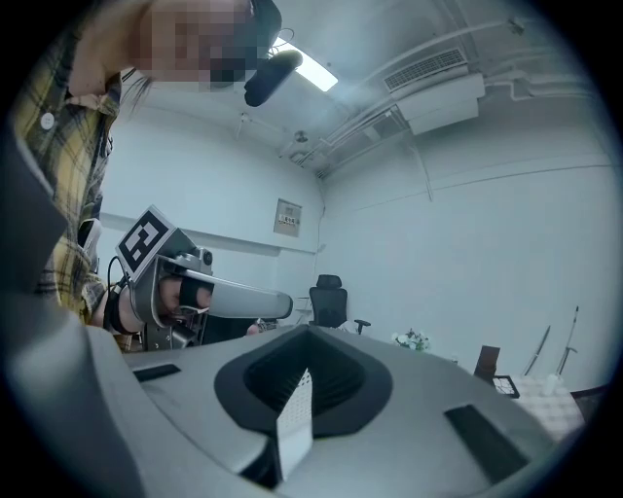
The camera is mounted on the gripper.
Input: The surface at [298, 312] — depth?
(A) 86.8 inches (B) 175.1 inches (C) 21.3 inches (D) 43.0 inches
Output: A
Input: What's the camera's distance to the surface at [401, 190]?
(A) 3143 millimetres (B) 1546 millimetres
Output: B
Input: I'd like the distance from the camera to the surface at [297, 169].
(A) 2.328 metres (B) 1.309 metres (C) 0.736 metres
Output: A
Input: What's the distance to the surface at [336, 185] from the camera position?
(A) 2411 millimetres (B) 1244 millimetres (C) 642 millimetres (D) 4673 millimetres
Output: A
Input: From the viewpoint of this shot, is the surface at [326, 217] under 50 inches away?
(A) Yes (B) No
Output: B
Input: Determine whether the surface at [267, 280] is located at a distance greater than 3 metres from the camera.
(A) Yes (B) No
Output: B
